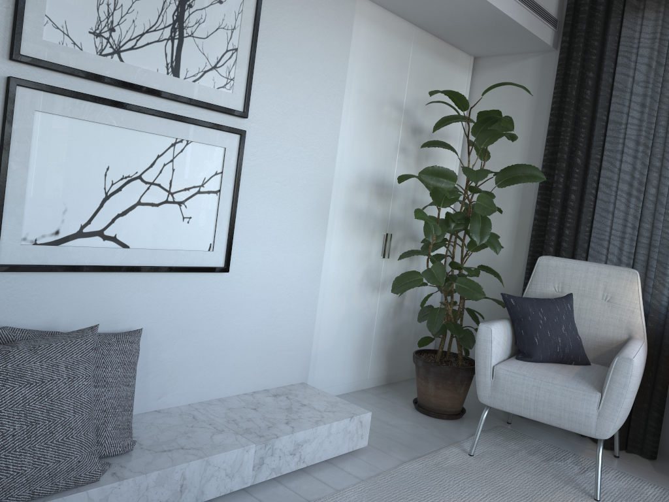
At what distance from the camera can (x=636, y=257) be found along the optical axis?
2565mm

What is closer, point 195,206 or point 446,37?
point 195,206

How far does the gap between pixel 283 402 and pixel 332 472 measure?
326mm

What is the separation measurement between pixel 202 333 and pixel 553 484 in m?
1.42

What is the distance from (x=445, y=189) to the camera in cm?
249

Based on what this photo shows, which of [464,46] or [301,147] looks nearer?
[301,147]

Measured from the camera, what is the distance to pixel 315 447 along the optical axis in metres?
2.03

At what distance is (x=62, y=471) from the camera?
1.39 metres

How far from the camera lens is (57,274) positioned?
169 cm

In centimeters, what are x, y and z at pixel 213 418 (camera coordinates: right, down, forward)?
(-42, 65, 199)

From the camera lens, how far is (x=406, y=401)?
2.91m

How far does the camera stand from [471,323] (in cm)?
330

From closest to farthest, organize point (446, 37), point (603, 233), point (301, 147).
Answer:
1. point (301, 147)
2. point (603, 233)
3. point (446, 37)

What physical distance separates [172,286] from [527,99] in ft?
7.15

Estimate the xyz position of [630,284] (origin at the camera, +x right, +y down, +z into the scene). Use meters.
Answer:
(1.28, 0.25, 2.51)

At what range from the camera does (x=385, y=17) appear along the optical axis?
2.77 meters

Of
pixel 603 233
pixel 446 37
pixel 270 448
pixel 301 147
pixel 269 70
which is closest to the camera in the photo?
pixel 270 448

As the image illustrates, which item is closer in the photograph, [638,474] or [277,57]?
[277,57]

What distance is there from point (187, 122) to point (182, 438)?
3.32 feet

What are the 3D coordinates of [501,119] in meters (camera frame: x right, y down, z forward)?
(0.76, -0.49, 2.64)

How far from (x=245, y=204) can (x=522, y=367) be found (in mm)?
1257

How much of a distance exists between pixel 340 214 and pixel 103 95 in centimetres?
126

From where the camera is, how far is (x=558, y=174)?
2.85 m
